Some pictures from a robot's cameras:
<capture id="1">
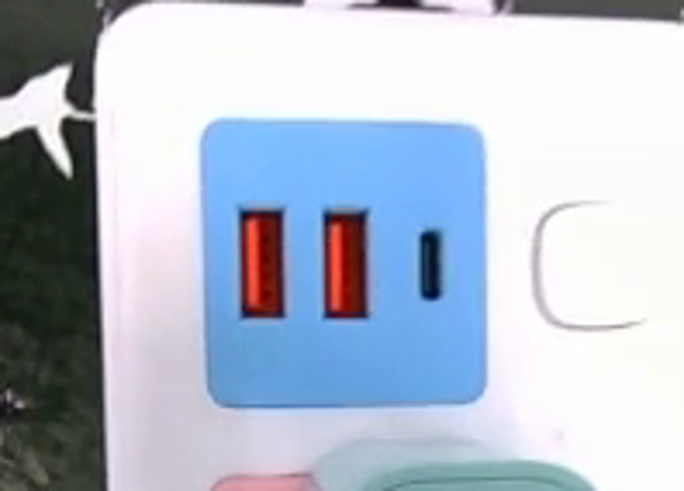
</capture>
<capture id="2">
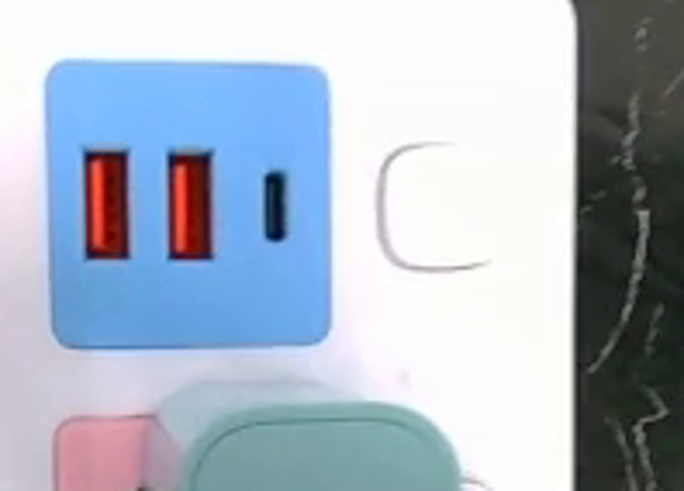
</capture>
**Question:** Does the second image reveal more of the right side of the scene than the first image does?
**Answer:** yes

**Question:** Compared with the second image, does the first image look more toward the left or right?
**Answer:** left

